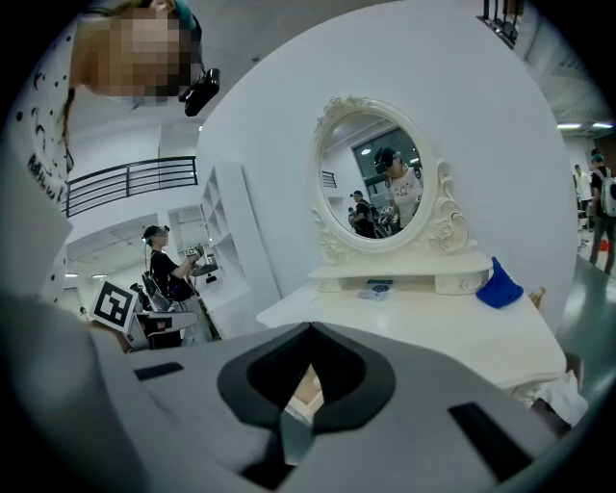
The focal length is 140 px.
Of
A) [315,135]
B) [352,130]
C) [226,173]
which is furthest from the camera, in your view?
[226,173]

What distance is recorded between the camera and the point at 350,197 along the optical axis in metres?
0.636

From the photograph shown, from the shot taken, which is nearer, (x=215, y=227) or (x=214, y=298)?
(x=214, y=298)

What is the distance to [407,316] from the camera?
356 millimetres

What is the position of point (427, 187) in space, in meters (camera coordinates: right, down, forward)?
(0.411, -0.218, 0.403)

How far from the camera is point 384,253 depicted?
56.9cm

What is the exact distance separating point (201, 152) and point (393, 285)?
354.8cm

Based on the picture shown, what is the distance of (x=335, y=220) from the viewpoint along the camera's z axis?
69.8cm

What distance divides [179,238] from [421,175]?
449.3cm

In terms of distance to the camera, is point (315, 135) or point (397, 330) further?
point (315, 135)

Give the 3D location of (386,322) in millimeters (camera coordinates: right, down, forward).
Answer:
(222, 211, 370)

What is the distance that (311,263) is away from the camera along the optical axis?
91.8cm

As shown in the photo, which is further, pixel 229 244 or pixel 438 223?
pixel 229 244

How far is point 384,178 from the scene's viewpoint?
1.702 feet

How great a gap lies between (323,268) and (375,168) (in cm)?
53.9

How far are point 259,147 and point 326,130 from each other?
0.652 meters

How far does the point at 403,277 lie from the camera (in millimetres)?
523

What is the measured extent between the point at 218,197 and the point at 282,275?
0.915 meters

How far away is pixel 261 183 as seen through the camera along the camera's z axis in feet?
3.460

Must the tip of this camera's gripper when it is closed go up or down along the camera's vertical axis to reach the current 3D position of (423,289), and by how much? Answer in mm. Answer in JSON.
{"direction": "down", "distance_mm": 91}

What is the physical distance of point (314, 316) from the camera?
52.2 cm

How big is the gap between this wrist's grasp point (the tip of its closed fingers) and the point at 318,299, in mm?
562

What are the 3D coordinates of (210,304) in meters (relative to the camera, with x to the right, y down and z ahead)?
(-0.820, 0.454, 1.019)

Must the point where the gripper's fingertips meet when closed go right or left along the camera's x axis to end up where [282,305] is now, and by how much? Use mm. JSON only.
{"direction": "left", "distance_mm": 128}

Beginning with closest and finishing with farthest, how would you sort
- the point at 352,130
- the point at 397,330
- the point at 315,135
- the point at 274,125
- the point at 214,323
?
the point at 397,330 < the point at 352,130 < the point at 315,135 < the point at 274,125 < the point at 214,323

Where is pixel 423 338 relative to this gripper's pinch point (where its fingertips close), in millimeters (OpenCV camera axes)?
(277, 159, 156)

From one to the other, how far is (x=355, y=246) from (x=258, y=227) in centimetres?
91.8
